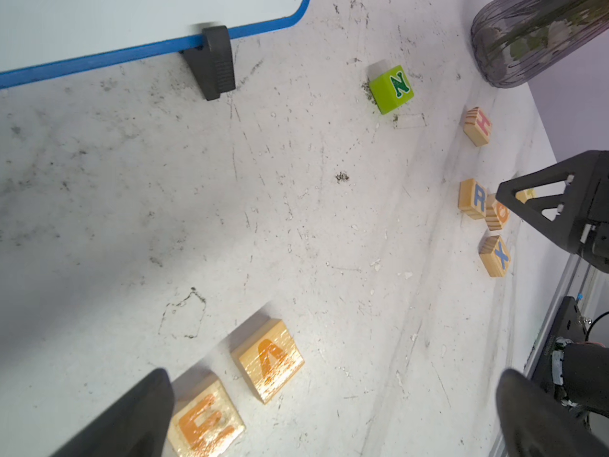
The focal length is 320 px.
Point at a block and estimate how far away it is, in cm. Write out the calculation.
Location: (268, 357)
Edge pixels: (250, 337), (288, 380)
Size in pixels = √((288 - 250)² + (380 - 337)²) = 57 px
Physical size ≈ 3.2 cm
Distance = focal length × physical size / size in pixels = 320 × 3.2 / 57 = 18.0 cm
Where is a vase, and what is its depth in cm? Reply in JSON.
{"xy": [552, 14], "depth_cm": 35.1}
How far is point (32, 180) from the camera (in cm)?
14.3
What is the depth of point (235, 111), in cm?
20.5
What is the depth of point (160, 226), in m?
0.170
